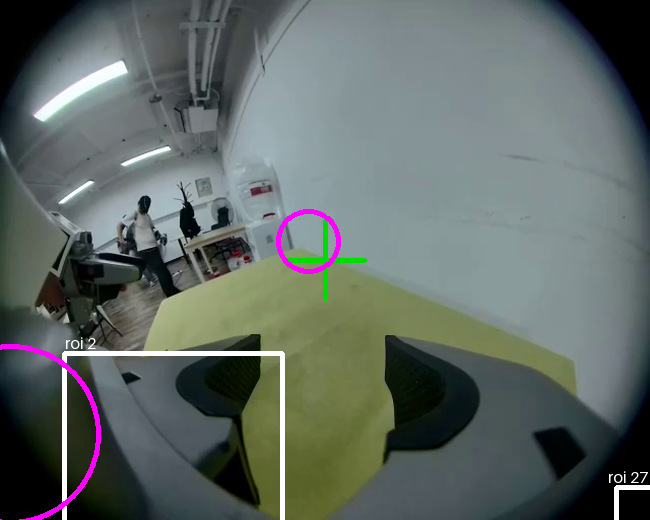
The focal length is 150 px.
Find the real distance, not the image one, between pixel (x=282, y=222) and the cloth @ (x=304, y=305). 99.1 cm.
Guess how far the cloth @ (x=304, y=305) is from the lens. 32.0 cm.
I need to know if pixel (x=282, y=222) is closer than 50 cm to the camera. Nope.
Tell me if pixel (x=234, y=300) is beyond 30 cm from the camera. Yep.
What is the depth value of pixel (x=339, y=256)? 78.6 cm.
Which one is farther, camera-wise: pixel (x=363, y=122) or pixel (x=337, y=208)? Pixel (x=337, y=208).
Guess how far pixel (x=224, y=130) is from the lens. 223.8 cm.
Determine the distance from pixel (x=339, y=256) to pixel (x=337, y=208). 24.2 cm.
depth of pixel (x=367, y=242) 60.7 cm.
